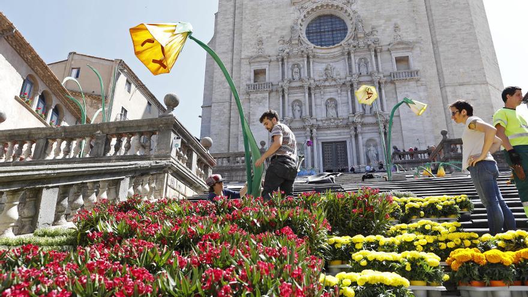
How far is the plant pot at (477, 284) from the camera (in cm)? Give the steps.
Opposite edges: (469, 283), (485, 284)
Physical span ≈ 12.1 cm
Span in the image = √((485 - 469)² + (284 - 283)²) = 16 px
Focal length ≈ 330 px
Depth = focal length · physical span / span in the image = 330 · 12.1 / 16 = 249.6 cm
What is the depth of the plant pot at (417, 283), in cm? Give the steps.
Opposite edges: (409, 283), (426, 283)
Physical span ≈ 13.4 cm
Span in the image = 426 - 409 = 17 px
Depth = focal length · physical span / span in the image = 330 · 13.4 / 17 = 260.1 cm
